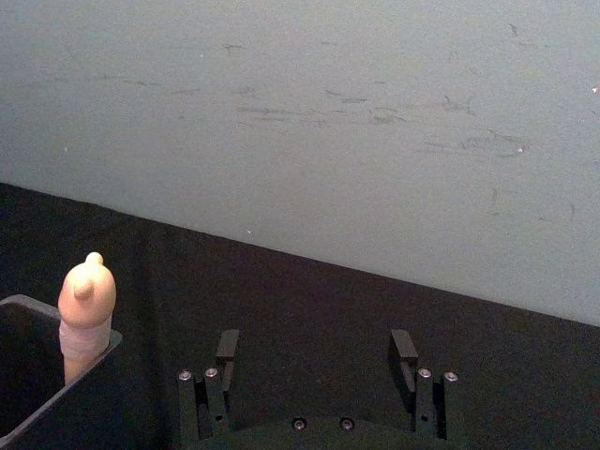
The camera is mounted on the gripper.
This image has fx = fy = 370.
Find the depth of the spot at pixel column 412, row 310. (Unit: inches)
Approximately 14 inches.
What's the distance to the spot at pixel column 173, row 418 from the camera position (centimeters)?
25 centimeters or so.
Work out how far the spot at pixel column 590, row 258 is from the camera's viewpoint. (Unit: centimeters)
Looks like 33 centimeters.
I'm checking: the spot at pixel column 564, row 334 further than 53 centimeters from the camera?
no
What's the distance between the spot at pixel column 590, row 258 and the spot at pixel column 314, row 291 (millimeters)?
Just about 253 millimeters.
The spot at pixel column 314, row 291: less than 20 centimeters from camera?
no
